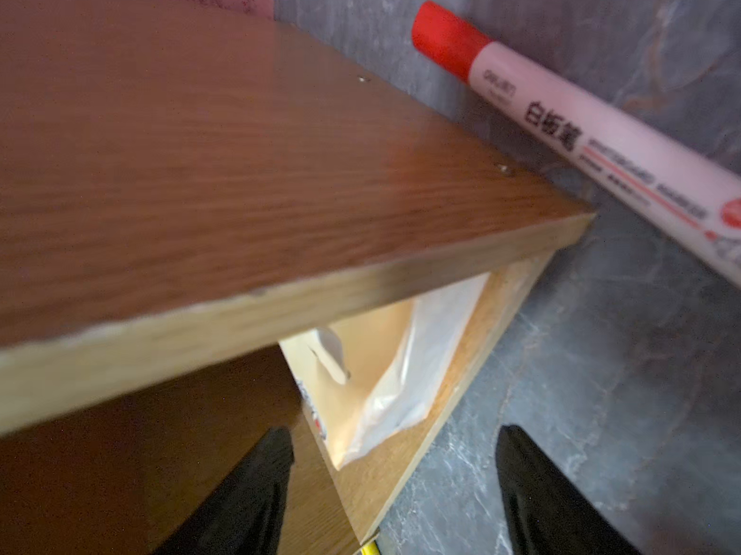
What's the left-right separation from the fingertips to the red-capped marker seen at (734, 229)?
A. 2.8 inches right B. 2.8 inches left
A

In the wrist-mounted camera's picture, how far above or below the tool's aim does the red-capped marker seen at (734, 229) appear?
A. 2.5 inches up B. 2.5 inches down
A

